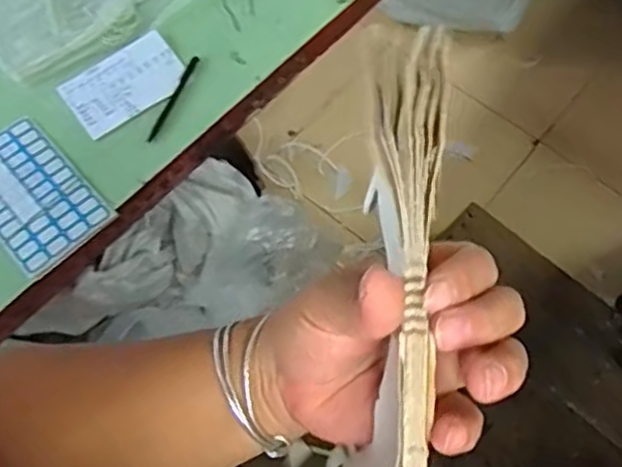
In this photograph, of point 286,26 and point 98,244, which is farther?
point 286,26

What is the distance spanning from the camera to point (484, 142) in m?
1.62

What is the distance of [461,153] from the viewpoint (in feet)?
5.28

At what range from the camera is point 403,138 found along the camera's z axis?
276mm

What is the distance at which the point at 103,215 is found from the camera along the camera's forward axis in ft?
2.82

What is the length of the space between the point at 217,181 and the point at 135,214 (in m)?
0.15

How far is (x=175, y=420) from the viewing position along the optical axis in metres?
0.33

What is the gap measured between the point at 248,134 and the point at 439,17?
1.962 ft

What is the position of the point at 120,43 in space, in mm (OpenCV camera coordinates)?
(-258, -264, 961)

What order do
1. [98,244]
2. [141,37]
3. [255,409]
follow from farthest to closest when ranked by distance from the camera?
[141,37] → [98,244] → [255,409]

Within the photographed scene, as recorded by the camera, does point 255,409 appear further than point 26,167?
No

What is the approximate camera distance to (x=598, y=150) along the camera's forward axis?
197.2 cm

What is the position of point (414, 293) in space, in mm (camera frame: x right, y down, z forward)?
(39, 22, 246)

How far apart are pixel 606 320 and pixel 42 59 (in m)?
1.16

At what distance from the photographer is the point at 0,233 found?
0.86 m

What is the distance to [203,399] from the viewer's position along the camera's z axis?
333 mm

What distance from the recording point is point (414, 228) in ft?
0.83

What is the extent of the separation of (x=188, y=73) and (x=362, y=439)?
73.0 cm

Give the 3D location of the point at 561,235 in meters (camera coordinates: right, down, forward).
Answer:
(0.623, 0.005, 1.606)

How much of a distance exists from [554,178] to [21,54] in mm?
1213

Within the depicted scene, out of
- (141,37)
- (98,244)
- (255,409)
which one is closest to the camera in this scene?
(255,409)

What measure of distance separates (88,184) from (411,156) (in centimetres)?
68.8

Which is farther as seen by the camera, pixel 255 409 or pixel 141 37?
pixel 141 37
